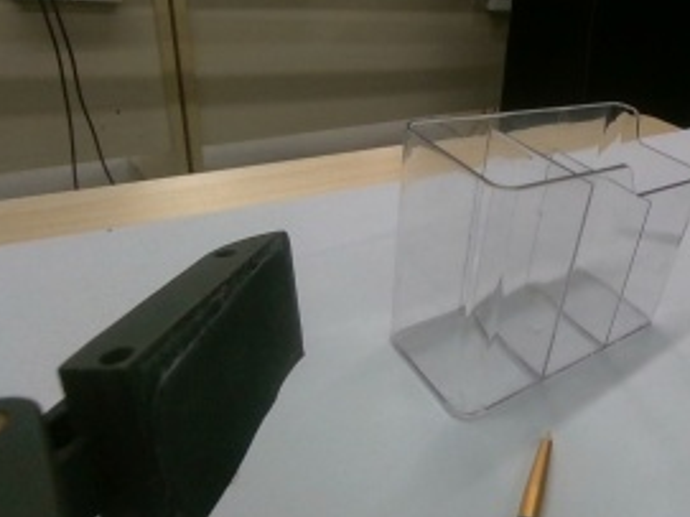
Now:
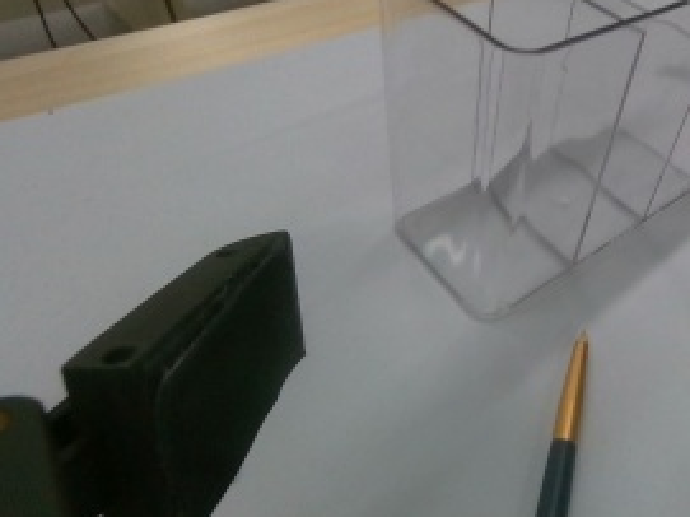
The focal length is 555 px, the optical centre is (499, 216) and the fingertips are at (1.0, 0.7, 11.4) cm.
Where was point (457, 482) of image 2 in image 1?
out of view
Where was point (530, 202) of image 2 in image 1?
[507, 325]
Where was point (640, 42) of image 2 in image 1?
[590, 191]
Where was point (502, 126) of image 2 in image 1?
[486, 254]
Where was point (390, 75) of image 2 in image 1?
[403, 217]
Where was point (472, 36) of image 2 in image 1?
[470, 181]
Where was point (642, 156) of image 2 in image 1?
[600, 292]
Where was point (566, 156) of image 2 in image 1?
[535, 287]
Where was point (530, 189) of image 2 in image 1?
[506, 313]
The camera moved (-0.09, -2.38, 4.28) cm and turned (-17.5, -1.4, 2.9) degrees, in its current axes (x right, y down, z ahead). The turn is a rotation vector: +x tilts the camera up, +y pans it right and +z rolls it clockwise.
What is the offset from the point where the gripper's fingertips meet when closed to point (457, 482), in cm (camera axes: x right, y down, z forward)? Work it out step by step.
Same point in image 1: out of view, so can't triangulate
Estimated depth ≈ 15.1 cm
Right of the camera = (x - centre x) × depth / focal length = (457 - 499) × 15.1 / 555 = -1.1 cm
Down from the camera = (y - centre y) × depth / focal length = (482 - 216) × 15.1 / 555 = 7.2 cm
Offset = (right, down, depth) - fingertips = (-1.1, 7.2, 15.1) - (1.0, 0.7, 11.4) = (-2.1, 6.5, 3.7) cm
Would the fingertips close on that exact spot? no
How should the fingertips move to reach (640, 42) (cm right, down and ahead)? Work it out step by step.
Same point in image 1: (590, 191)
Lens distortion: small
Corrected for the turn = (590, 191) rotated by (17.5, 1.4, -2.9) degrees = (604, 7)
Shift in x = 604 - 640 = -36 px
Pixels from centre = 604 - 499 = 105 px
Depth = (focal length × move right - pixels from centre × move ahead) / shift = (555 × (-0.09) - 105 × 4.28) / (-36) = (-49.95 - 449.4) / (-36) = -499.35 / (-36) = 13.9 cm
Right of the camera = (x - centre x) × depth / focal length = (640 - 499) × 13.9 / 555 = 3.5 cm
Down from the camera = (y - centre y) × depth / focal length = (42 - 216) × 13.9 / 555 = -4.4 cm
Offset = (right, down, depth) - fingertips = (3.5, -4.4, 13.9) - (1.0, 0.7, 11.4) = (2.5, -5.1, 2.5) cm
Would the fingertips close on that exact spot? no
